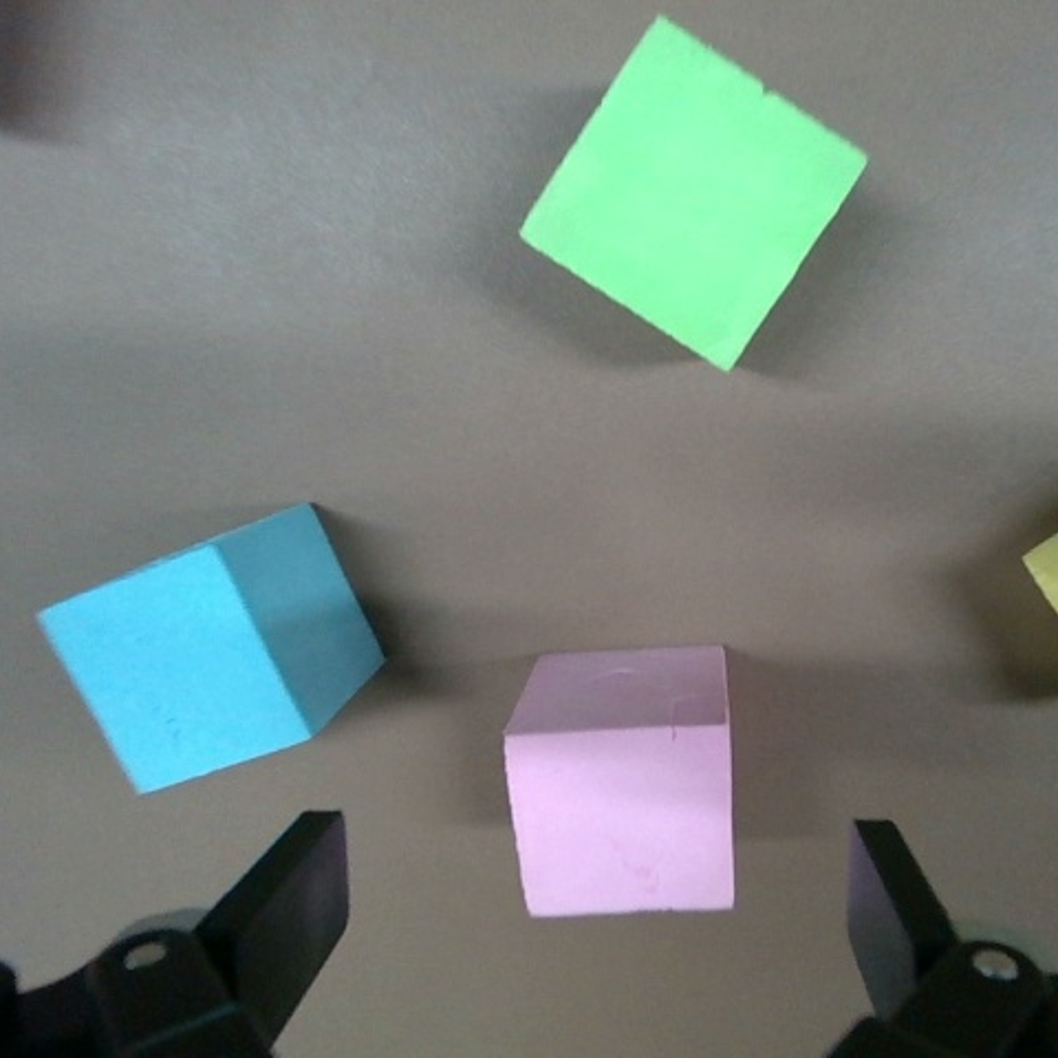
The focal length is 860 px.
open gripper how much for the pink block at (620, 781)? 63 mm
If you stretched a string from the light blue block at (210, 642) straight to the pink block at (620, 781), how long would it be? 120 mm
